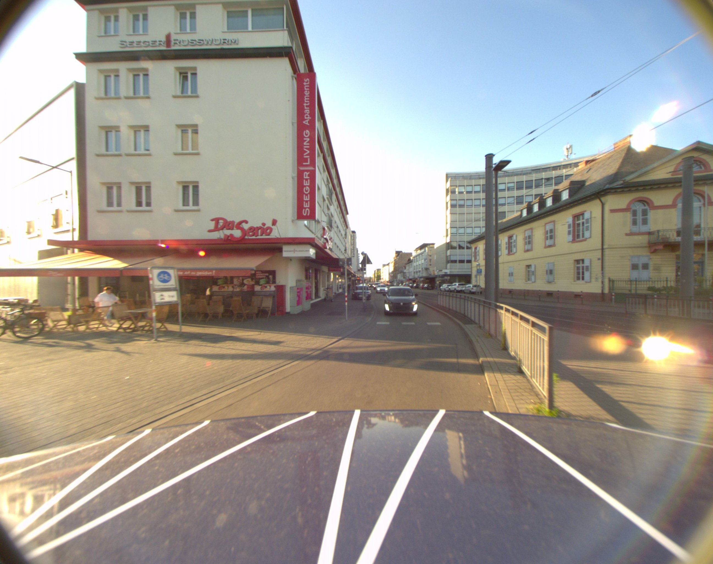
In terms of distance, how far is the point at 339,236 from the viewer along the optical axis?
35430 mm

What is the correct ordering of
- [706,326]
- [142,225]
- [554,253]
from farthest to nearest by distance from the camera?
[554,253] → [142,225] → [706,326]

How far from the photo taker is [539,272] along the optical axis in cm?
2770

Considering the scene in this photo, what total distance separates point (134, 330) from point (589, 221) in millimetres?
31172

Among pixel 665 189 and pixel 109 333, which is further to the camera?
pixel 665 189

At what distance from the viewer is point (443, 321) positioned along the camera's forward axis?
11.4m

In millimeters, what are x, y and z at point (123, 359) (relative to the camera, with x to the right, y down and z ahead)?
(-5605, 1772, 5985)

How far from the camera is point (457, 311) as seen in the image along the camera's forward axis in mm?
12130

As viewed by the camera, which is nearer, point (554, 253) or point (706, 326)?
point (706, 326)

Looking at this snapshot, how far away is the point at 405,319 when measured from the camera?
12.6 m

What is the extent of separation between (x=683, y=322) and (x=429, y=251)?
70.2 metres

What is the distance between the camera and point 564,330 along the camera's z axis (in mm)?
8724

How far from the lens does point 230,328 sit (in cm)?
949

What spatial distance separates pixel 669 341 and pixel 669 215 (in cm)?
2002

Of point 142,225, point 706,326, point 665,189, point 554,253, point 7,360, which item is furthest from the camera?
point 554,253

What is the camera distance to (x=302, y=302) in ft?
44.5

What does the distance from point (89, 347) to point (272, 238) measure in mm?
6520

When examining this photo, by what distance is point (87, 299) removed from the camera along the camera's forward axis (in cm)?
1263

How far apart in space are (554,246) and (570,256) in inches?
89.8

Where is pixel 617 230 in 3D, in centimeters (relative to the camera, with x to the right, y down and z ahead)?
(2036, -422, 1966)

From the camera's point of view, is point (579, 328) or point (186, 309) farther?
point (186, 309)

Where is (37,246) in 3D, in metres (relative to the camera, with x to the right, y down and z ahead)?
(-19.32, -2.29, 15.10)

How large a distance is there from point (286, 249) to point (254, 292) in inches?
110
